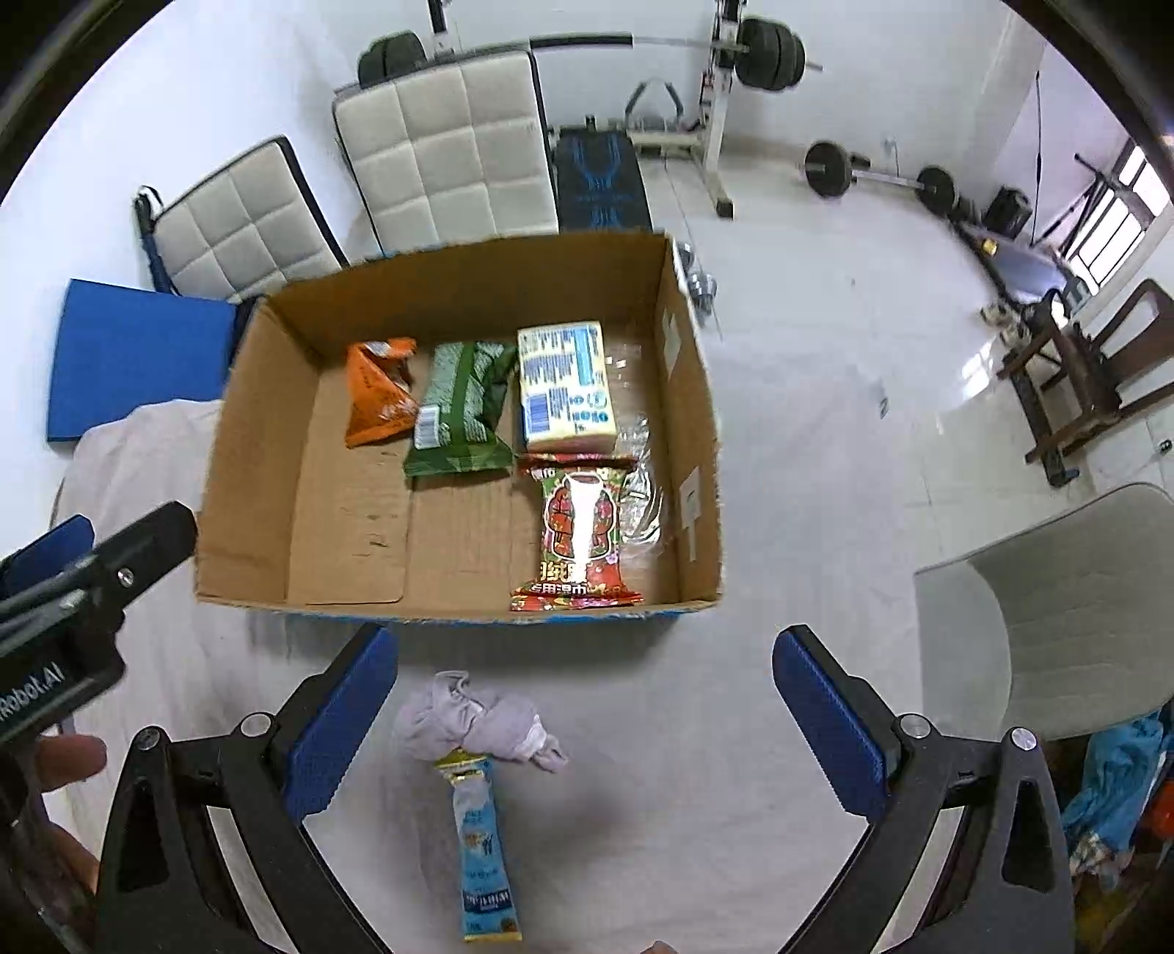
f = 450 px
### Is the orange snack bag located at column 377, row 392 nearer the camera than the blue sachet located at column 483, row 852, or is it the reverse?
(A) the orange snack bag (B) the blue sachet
B

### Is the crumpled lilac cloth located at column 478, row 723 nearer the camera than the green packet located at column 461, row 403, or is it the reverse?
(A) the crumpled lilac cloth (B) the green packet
A

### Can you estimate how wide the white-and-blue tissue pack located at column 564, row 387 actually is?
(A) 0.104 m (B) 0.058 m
B

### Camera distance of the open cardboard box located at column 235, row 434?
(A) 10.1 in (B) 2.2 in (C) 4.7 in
A

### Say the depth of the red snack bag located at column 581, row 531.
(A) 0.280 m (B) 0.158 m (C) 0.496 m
A

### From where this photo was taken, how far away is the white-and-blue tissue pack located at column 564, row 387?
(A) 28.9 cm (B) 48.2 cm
A

